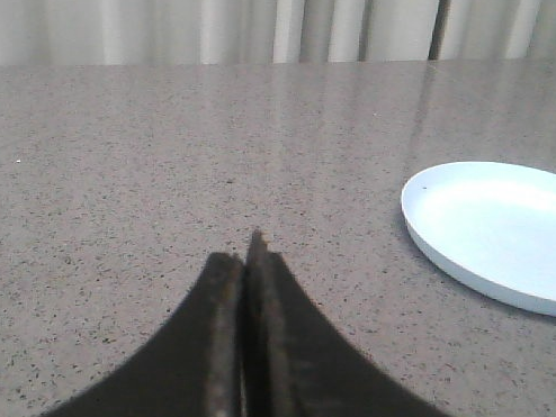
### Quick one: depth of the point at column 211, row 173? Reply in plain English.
It's 48.9 cm away.

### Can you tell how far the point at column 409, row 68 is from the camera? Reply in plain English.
I'd estimate 80.2 cm.

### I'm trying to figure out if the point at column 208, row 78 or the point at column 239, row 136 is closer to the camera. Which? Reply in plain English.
It looks like the point at column 239, row 136 is nearer.

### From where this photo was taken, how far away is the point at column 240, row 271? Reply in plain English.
That's 11.3 cm.

